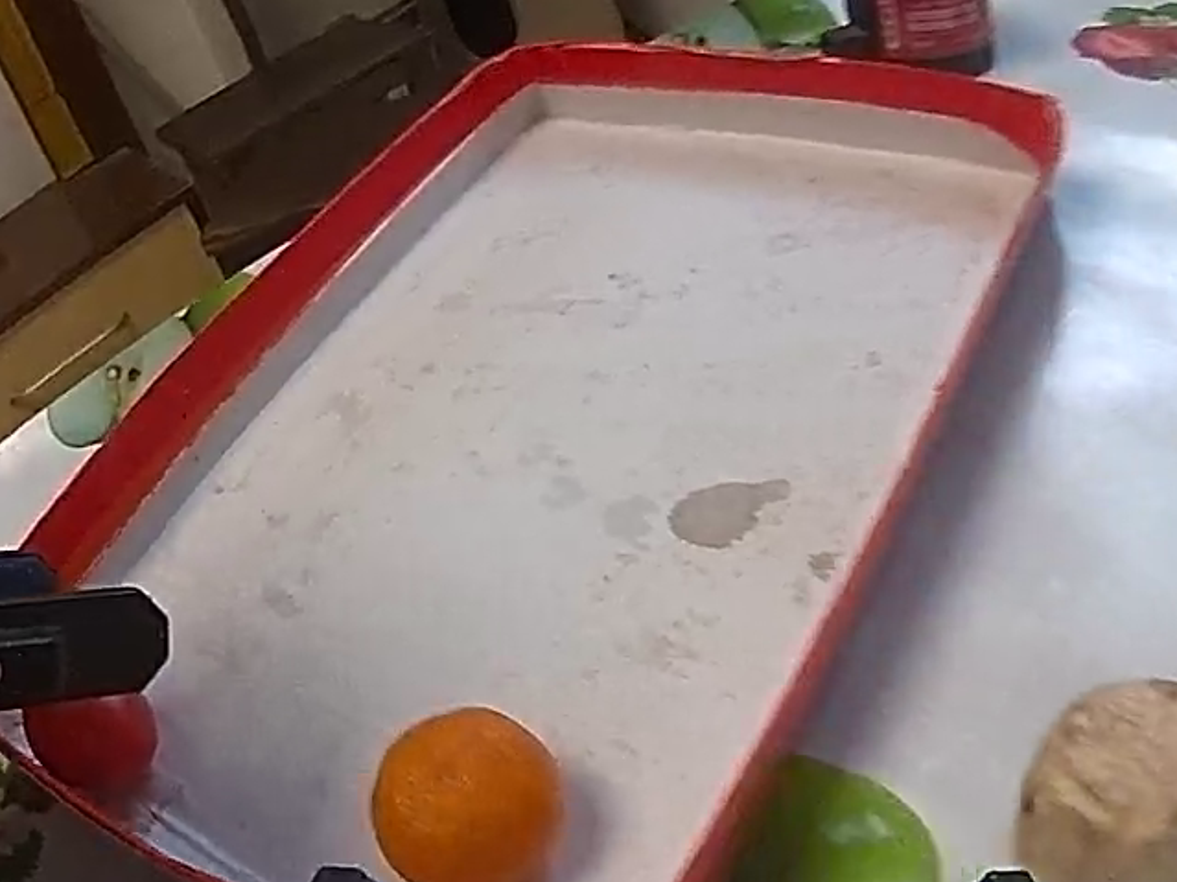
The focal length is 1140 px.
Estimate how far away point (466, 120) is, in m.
0.37
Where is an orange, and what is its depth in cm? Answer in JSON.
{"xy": [468, 803], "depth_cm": 19.1}
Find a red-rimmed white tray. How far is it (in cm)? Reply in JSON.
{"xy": [608, 466], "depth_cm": 27.6}
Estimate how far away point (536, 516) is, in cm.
26.9
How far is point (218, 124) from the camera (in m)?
1.41
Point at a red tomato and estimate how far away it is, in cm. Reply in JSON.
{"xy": [94, 737], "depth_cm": 22.8}
